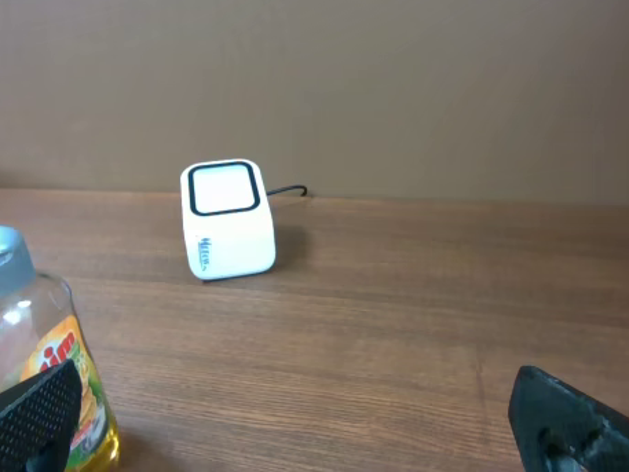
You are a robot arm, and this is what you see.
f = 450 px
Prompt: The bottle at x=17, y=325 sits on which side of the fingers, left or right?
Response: left

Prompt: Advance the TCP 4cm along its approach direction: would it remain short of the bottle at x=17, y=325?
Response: yes

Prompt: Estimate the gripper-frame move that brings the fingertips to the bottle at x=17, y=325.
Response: left by 13.5cm, down by 6.3cm, forward by 10.1cm

